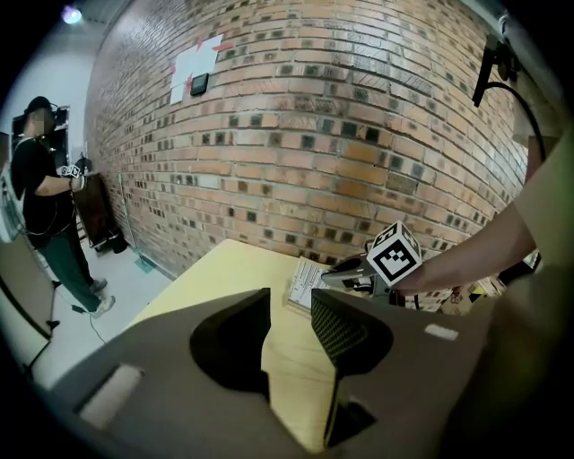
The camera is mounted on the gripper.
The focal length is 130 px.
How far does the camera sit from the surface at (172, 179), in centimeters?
About 56.2 centimeters.
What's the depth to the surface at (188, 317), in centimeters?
It's about 4.7 centimeters away.
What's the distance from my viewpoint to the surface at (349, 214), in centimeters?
Estimated at 45.2 centimeters.
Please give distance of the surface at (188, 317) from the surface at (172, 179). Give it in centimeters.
Around 81.7 centimeters.
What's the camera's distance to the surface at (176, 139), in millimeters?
Estimated at 462 millimeters.
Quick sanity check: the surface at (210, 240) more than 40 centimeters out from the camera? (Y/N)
Y
